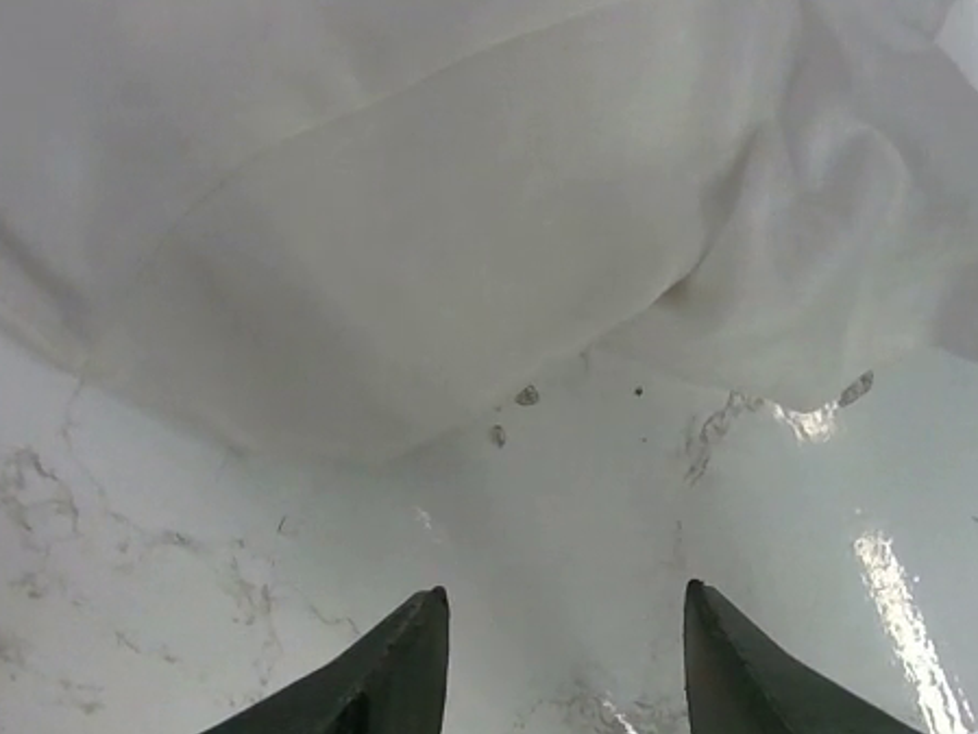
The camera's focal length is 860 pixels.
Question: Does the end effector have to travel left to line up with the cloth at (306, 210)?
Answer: yes

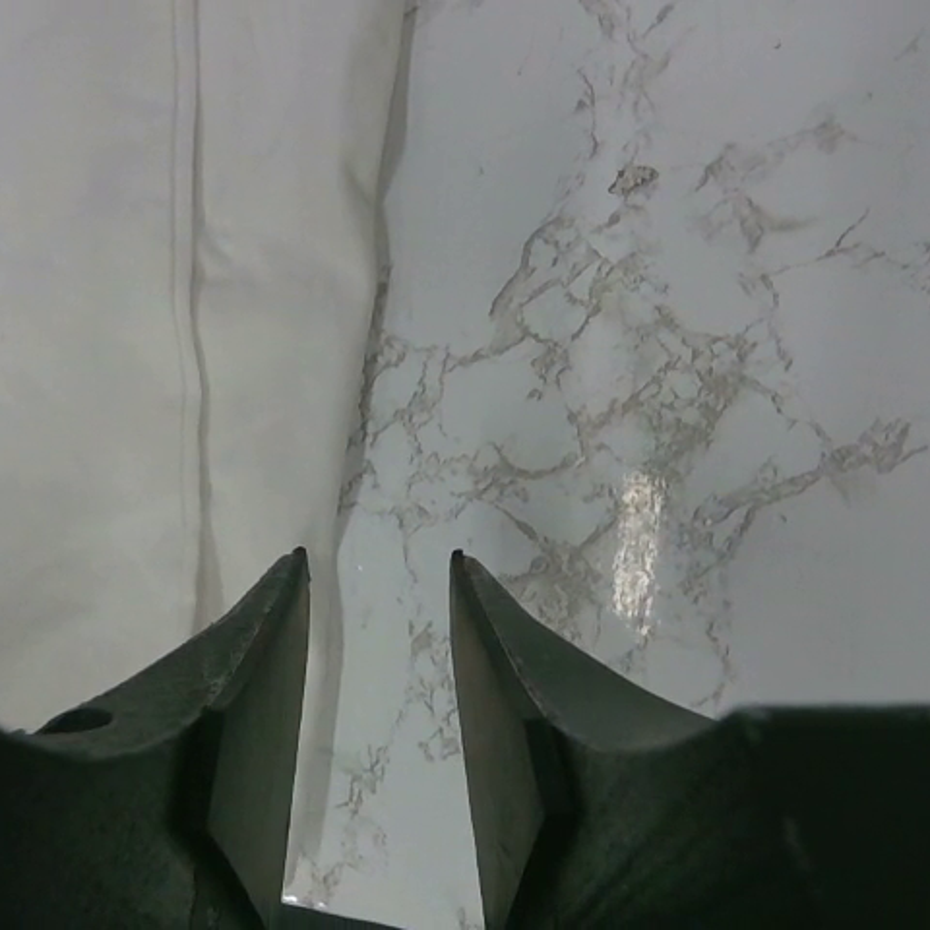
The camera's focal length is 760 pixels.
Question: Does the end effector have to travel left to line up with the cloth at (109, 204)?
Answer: yes

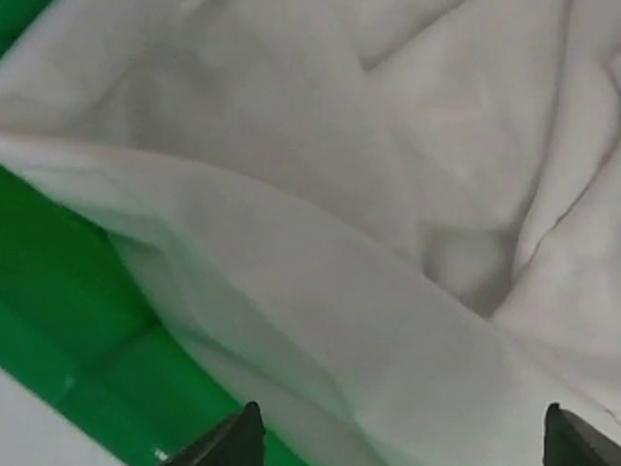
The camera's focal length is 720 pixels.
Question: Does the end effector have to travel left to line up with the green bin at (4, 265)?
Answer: yes

